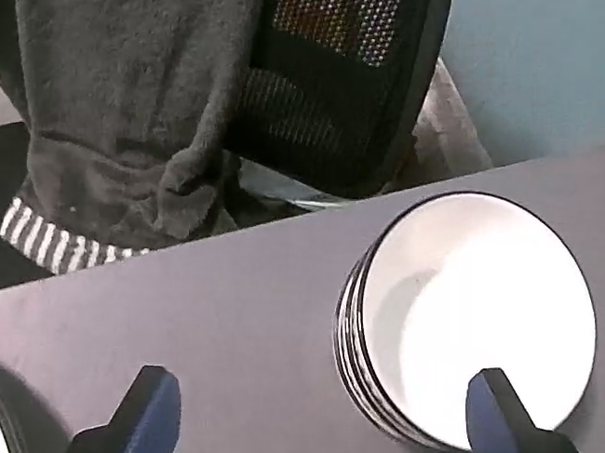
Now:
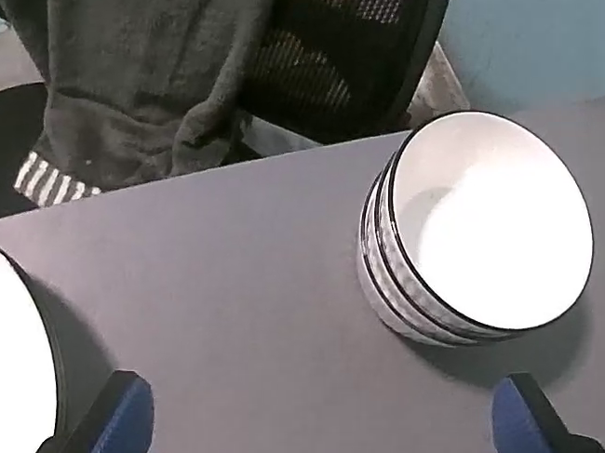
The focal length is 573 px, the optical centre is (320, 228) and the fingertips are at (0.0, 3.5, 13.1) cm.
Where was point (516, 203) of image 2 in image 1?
[510, 278]
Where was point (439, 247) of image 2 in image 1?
[427, 331]
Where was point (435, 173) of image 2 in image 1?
[420, 256]
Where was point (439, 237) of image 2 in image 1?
[427, 320]
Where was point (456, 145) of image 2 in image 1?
[442, 227]
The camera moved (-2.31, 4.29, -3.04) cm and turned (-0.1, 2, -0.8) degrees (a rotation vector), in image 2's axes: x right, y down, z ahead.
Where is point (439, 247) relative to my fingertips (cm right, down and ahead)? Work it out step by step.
Same point in image 1: (427, 331)
Lens distortion: small
Corrected for the turn = (427, 331) rotated by (0.1, -2, 0.8) degrees = (405, 331)
Parallax in y = 331 - 247 = 84 px
Pixels from centre = 331 - 228 = 103 px
Depth = (focal length * move down - pixels from centre * move ahead) / parallax = (573 * 4.29 - 103 * (-3.04)) / 84 = (2458.17 - (-313.12)) / 84 = 2771.29 / 84 = 33.0 cm
Right of the camera = (x - centre x) * depth / focal length = (439 - 320) * 33.0 / 573 = 6.9 cm
Down from the camera = (y - centre y) * depth / focal length = (247 - 228) * 33.0 / 573 = 1.1 cm
From the fingertips = (right, down, depth) - fingertips = (6.9, 1.1, 33.0) - (0.0, 3.5, 13.1) = (6.9, -2.4, 19.9) cm
Would the fingertips close on that exact spot? no
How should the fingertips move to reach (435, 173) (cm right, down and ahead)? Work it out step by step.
Same point in image 1: (420, 256)
Lens distortion: small
Corrected for the turn = (420, 256) rotated by (0.1, -2, 0.8) degrees = (399, 256)
Parallax in y = 256 - 173 = 83 px
Pixels from centre = 256 - 228 = 28 px
Depth = (focal length * move down - pixels from centre * move ahead) / parallax = (573 * 4.29 - 28 * (-3.04)) / 83 = (2458.17 - (-85.12)) / 83 = 2543.29 / 83 = 30.6 cm
Right of the camera = (x - centre x) * depth / focal length = (435 - 320) * 30.6 / 573 = 6.1 cm
Down from the camera = (y - centre y) * depth / focal length = (173 - 228) * 30.6 / 573 = -2.9 cm
From the fingertips = (right, down, depth) - fingertips = (6.1, -2.9, 30.6) - (0.0, 3.5, 13.1) = (6.1, -6.4, 17.5) cm
Would the fingertips close on that exact spot? no
